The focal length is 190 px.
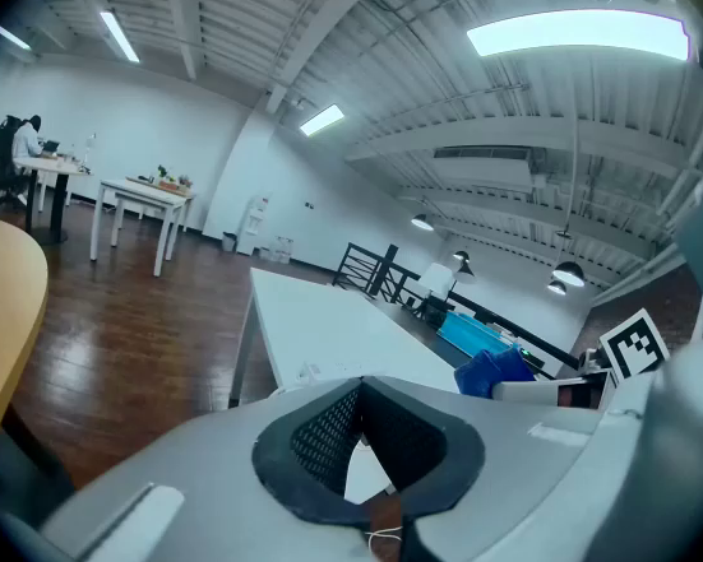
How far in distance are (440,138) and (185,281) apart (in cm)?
336.1

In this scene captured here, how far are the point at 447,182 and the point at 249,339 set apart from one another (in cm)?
409.3

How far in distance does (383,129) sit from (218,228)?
3.287 metres

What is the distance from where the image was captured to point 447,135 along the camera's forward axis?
1860 mm

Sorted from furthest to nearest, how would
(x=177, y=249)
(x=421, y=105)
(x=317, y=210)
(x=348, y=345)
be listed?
(x=317, y=210)
(x=177, y=249)
(x=421, y=105)
(x=348, y=345)

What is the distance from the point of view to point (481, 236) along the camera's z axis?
170.66 inches

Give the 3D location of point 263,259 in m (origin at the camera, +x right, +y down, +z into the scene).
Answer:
(-1.652, -0.399, 3.407)

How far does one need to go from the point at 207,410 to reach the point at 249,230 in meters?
3.003

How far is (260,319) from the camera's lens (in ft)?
1.491

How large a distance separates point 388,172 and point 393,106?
2.091 meters

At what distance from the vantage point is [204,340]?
1.106m

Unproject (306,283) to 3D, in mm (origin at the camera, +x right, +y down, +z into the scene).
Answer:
(-200, 12, 850)

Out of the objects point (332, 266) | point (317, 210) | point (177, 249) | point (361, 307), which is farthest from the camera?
point (332, 266)

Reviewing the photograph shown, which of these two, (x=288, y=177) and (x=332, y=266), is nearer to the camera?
(x=288, y=177)

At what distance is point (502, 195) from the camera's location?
2686 mm

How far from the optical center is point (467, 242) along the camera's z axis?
5086 mm

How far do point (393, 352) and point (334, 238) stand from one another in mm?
3949

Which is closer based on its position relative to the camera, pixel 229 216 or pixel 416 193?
pixel 229 216

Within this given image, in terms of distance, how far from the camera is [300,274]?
3.505 metres

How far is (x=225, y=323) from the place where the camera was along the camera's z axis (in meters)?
1.386

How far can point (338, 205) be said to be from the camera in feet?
13.294

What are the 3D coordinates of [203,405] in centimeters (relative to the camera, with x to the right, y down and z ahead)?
(-73.1, 62.8, 72.4)
